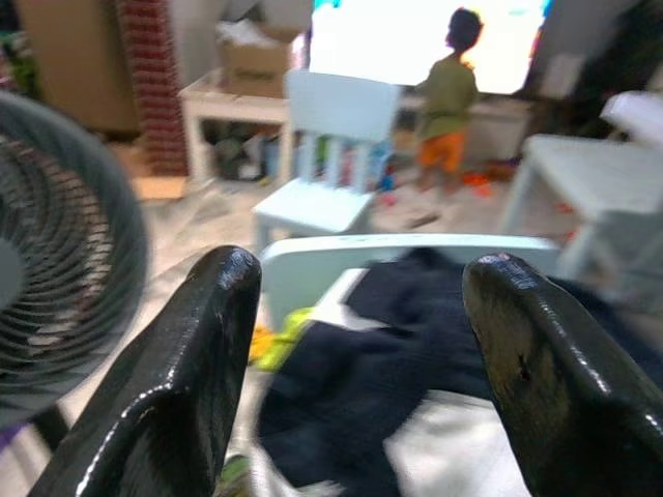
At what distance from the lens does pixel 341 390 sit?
29.6cm

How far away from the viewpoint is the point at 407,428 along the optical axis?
278 mm

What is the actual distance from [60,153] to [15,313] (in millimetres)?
133

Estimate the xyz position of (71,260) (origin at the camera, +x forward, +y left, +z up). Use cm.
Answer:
(36.0, 22.6, -1.1)

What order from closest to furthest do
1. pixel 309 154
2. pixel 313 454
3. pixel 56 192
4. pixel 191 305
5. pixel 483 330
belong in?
1. pixel 191 305
2. pixel 483 330
3. pixel 313 454
4. pixel 56 192
5. pixel 309 154

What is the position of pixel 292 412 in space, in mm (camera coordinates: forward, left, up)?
(275, 28, -108)

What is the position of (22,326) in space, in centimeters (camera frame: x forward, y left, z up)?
(34.7, 25.9, -6.5)

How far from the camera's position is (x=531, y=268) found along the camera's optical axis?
0.286ft

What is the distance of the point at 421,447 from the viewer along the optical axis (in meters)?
0.268

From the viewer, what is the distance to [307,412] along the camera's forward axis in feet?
0.911

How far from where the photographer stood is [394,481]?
251 mm

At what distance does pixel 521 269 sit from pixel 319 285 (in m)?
0.409

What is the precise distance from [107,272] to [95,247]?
0.025 meters

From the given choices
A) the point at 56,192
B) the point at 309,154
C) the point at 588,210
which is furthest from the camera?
the point at 309,154

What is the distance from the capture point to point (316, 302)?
0.496 meters

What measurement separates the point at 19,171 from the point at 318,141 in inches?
44.52

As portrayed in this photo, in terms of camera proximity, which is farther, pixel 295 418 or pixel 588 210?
pixel 588 210

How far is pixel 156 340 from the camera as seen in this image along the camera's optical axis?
0.063m

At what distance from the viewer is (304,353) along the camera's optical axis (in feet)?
0.984

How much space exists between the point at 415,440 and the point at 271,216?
3.282 ft

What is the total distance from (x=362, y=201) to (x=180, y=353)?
50.14 inches

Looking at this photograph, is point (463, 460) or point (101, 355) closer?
point (463, 460)

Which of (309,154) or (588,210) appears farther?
(309,154)
